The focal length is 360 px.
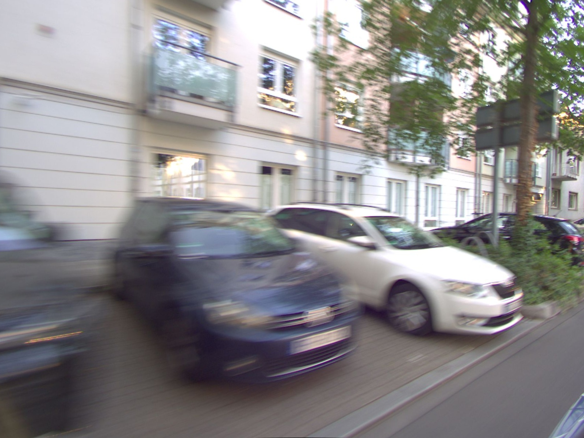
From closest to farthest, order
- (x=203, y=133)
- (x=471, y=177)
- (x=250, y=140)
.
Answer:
(x=203, y=133)
(x=250, y=140)
(x=471, y=177)

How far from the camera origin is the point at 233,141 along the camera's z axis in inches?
372

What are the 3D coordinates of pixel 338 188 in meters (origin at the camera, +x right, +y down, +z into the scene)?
(1.60, -0.98, 12.28)

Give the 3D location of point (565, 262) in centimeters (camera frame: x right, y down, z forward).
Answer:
(517, 78, 669)

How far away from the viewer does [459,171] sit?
56.3 feet

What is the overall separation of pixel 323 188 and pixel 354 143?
2.11 m

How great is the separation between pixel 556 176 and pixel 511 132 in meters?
23.8

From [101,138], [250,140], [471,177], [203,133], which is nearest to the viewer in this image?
[101,138]

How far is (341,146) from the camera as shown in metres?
11.9

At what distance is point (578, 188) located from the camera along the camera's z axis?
102ft

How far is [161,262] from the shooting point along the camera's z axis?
11.7 feet

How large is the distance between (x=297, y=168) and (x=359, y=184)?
293 cm

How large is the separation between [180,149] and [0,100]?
3.33 meters

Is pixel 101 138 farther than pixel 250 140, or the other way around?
pixel 250 140

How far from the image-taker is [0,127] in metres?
6.48

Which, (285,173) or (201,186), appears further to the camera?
(285,173)

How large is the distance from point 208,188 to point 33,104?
380 centimetres

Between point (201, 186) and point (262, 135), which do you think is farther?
point (262, 135)

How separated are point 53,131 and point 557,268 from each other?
10305 millimetres

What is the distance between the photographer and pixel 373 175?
42.9 feet

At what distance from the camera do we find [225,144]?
926 centimetres

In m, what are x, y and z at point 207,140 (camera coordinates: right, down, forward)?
(-2.08, -1.87, 8.98)

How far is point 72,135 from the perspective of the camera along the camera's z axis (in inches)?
282
